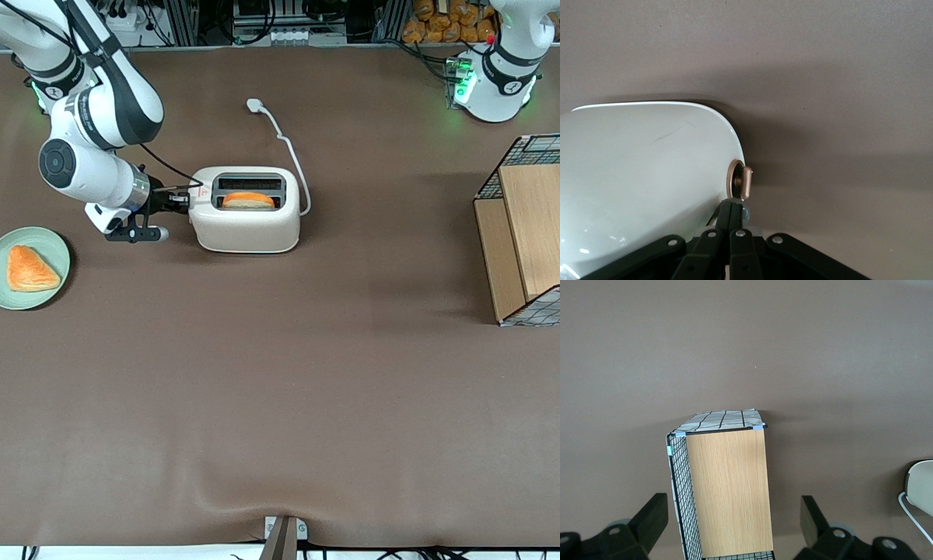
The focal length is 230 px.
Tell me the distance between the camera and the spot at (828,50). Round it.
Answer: approximately 17 centimeters
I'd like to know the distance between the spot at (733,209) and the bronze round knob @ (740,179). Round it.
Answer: approximately 6 centimeters
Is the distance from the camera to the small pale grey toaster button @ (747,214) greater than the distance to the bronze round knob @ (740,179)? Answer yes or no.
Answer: no
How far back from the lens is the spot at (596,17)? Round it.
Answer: approximately 22 centimeters
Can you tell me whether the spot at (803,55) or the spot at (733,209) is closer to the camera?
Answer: the spot at (733,209)
